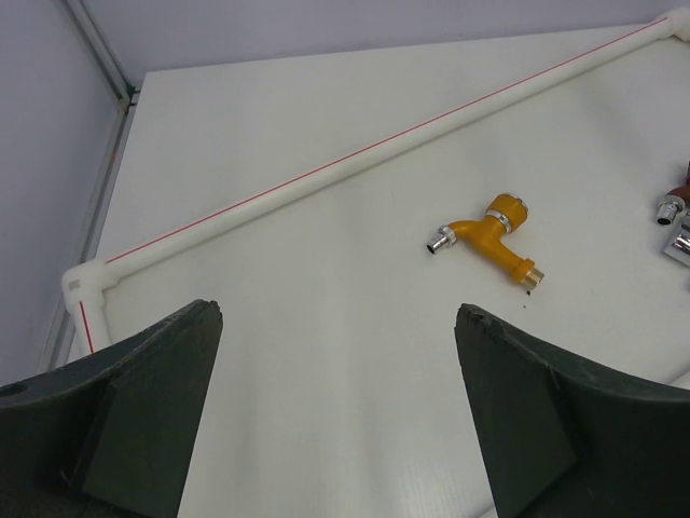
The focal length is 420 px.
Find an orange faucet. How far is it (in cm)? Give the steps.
Position in the image: (491, 231)
Opposite edges: (486, 258), (510, 194)
Size in pixels = sqrt((510 - 486)^2 + (258 - 194)^2) = 68 px
Actual size ≈ 7.2 cm
Distance = focal length * actual size / size in pixels = 420 * 7.2 / 68 = 44.5 cm
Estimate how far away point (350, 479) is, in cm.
34.2
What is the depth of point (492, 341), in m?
0.114
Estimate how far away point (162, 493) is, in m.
0.102
